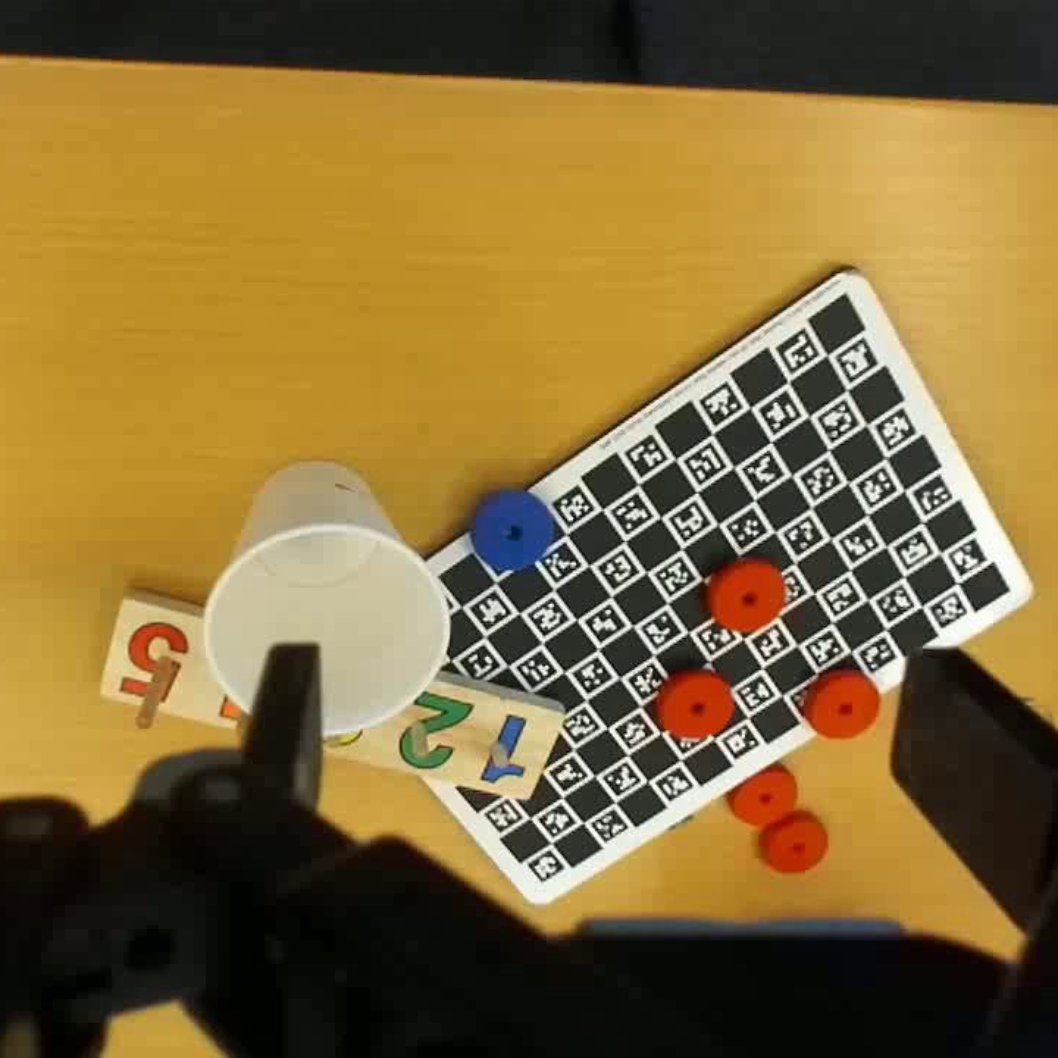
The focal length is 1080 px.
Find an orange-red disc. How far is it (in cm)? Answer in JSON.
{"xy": [748, 585], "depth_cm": 50.8}
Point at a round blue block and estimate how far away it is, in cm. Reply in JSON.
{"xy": [513, 526], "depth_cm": 49.5}
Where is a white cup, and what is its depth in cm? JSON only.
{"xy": [324, 582], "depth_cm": 46.1}
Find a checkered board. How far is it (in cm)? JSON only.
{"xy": [788, 465], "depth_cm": 49.7}
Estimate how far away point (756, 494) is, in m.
0.500
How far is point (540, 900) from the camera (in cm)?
57.3
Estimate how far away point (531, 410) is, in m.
0.482
